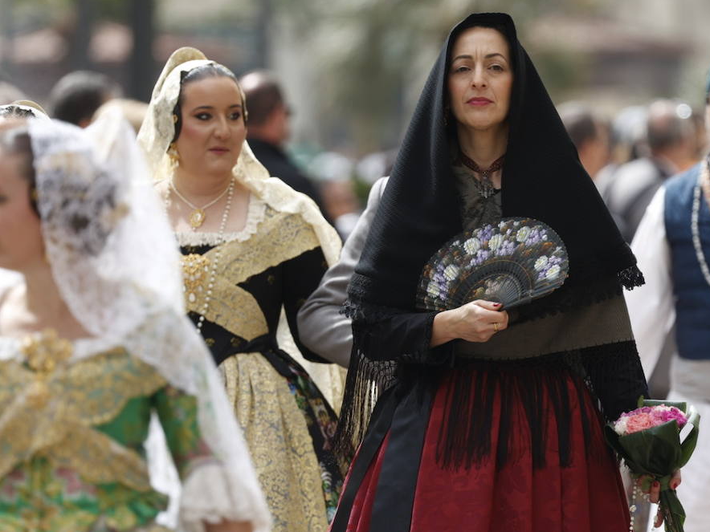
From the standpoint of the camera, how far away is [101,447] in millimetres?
8085

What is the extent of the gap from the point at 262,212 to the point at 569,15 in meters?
65.7

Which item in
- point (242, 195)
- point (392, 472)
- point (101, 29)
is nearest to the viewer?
point (392, 472)

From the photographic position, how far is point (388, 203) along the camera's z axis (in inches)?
438

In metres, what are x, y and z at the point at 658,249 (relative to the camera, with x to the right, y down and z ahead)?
(1.05, -0.06, 13.99)

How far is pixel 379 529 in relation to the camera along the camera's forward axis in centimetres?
1073

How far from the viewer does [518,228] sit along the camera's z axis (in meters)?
10.9

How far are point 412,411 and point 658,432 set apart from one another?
0.80 metres

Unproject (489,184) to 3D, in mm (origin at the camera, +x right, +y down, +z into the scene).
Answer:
(372, -224, 11154)

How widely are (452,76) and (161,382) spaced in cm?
312

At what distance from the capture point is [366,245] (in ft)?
36.9

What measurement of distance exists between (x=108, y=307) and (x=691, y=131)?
1533cm

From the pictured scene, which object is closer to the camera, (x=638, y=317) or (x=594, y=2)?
(x=638, y=317)

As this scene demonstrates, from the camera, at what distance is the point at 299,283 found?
12661 mm

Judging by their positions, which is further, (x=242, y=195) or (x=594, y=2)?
(x=594, y=2)

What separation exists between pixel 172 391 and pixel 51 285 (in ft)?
1.09

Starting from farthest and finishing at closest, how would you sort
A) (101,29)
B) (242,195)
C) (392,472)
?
(101,29) → (242,195) → (392,472)

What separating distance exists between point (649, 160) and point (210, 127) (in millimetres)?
10781

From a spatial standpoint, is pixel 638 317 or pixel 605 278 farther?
pixel 638 317

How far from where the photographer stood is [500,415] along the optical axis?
1081cm

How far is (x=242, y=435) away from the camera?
12183 millimetres

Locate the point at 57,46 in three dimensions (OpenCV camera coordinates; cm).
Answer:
(-479, -354, 6512)

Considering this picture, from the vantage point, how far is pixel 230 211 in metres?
12.7
